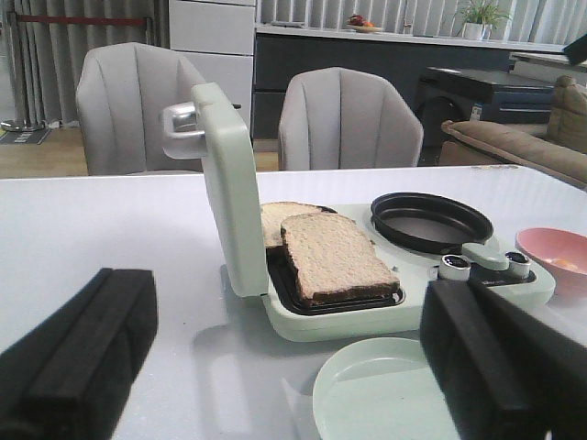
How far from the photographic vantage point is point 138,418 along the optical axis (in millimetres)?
383

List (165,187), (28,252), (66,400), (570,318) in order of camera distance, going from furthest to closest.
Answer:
(165,187) → (28,252) → (570,318) → (66,400)

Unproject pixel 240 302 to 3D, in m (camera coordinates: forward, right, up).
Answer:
(0.536, -0.064, -0.123)

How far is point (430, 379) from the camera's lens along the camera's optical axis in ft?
1.457

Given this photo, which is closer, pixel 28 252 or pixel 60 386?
pixel 60 386

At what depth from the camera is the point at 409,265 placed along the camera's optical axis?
536mm

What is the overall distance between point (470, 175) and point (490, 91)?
113.0 centimetres

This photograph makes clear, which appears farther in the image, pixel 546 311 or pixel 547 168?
pixel 547 168

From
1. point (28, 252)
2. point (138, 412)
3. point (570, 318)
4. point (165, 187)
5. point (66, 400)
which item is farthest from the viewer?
point (165, 187)

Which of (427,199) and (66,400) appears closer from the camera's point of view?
(66,400)

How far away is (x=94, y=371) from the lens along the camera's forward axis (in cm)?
7.4

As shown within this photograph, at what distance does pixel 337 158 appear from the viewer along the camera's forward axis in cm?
151.3

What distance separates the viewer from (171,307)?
1.704 feet

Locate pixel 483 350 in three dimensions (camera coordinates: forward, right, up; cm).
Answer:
(8.4, 3.5, -2.8)

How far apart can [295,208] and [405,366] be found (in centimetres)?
26.3

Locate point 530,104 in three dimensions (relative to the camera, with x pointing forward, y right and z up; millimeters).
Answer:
(2063, 1075, 435)

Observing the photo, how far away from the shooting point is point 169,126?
430mm

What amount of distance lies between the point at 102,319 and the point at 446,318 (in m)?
0.069

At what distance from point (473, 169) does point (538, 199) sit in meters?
0.190

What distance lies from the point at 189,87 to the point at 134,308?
65.73 inches

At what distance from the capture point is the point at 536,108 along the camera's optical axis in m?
2.079

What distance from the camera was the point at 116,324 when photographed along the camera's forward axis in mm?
85

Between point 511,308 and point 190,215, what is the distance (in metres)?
0.692
